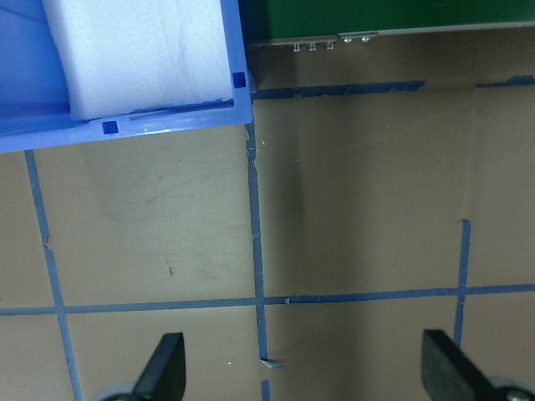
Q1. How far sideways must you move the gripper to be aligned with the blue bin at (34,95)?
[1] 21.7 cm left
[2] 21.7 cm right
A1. [1]

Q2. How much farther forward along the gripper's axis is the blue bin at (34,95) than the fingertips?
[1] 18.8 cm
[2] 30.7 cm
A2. [1]

